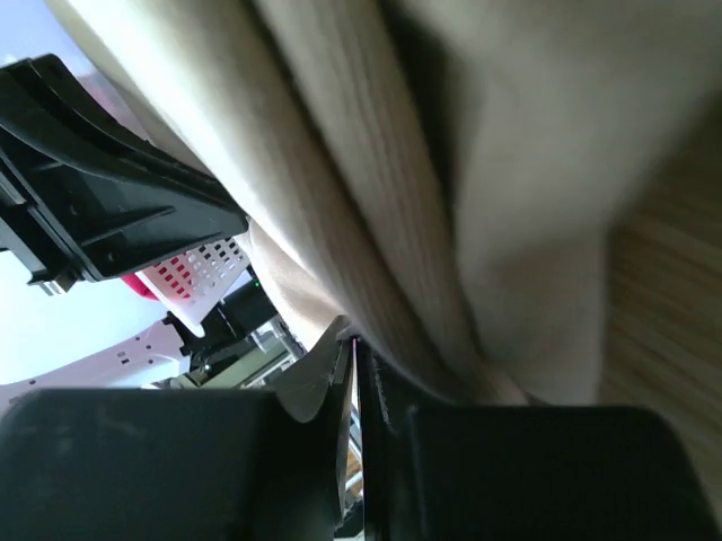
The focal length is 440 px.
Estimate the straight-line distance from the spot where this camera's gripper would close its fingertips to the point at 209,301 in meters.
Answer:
0.354

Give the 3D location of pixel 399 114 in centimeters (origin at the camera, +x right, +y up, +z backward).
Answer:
(0.7, 3.0, -8.4)

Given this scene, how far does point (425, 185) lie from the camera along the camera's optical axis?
9.1 cm

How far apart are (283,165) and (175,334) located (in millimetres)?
511

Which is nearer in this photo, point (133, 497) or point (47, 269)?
point (133, 497)

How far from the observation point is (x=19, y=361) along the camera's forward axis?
0.700 metres

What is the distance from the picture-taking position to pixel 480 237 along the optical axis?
95mm

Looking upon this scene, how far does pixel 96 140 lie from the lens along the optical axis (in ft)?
0.695

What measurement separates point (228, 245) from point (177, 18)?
1.320 ft

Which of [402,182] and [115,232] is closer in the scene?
[402,182]

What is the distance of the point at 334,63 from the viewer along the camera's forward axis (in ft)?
0.258

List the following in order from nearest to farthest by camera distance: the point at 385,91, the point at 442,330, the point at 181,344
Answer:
1. the point at 385,91
2. the point at 442,330
3. the point at 181,344

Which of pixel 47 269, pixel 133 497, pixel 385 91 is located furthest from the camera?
pixel 47 269

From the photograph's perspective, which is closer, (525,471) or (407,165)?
(525,471)

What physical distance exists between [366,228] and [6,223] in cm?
19.3

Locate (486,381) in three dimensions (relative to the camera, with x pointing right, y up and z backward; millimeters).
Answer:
(31, -28, -112)

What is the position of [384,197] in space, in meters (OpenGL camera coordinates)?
(0.004, 0.015, -0.091)

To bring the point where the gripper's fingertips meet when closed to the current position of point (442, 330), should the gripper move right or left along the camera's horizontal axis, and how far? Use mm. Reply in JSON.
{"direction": "right", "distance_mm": 22}

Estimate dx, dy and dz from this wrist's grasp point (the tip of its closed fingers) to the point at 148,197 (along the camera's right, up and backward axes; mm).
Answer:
(-104, 54, -69)

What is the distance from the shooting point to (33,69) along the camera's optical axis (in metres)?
0.203

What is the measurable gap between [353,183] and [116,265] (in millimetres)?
192

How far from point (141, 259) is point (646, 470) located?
0.246 m

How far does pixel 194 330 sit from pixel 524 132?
1.452ft

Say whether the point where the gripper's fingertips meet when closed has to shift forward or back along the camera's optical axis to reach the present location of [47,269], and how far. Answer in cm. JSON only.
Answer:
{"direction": "forward", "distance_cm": 6.5}

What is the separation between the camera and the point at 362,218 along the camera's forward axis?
0.317ft

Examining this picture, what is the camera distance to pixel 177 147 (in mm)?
234

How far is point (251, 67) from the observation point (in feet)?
0.275
